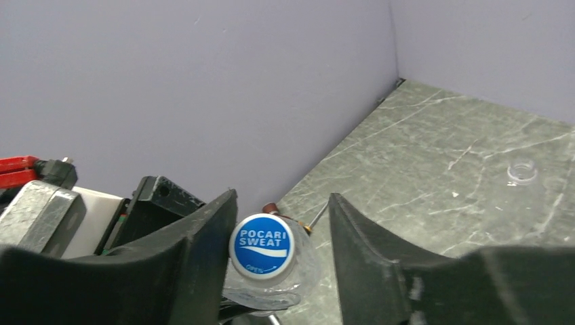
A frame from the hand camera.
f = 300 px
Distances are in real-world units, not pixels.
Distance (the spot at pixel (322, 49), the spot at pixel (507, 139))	46.0 centimetres
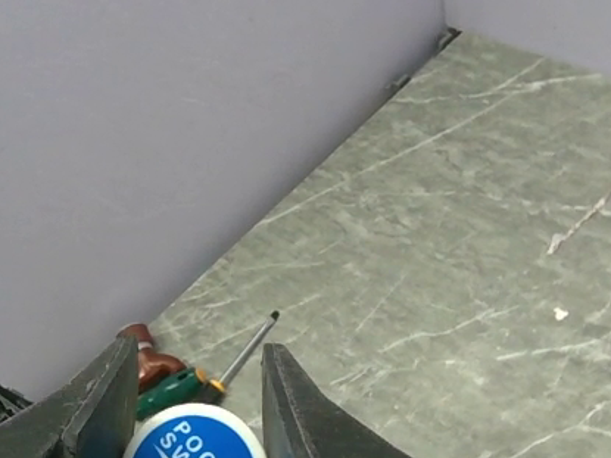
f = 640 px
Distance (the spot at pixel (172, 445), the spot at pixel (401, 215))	60.7 centimetres
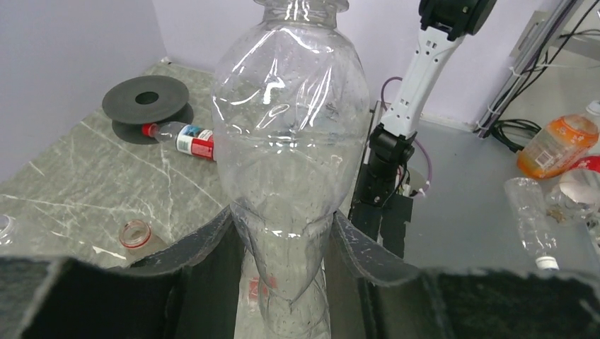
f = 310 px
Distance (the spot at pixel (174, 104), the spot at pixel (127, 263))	38.7 centimetres
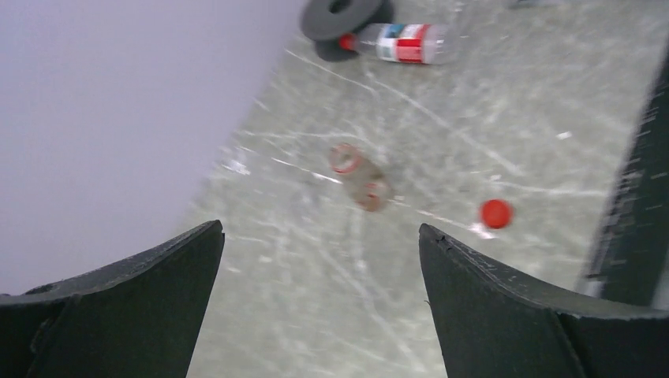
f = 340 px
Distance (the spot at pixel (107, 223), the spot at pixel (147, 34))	36.1 centimetres
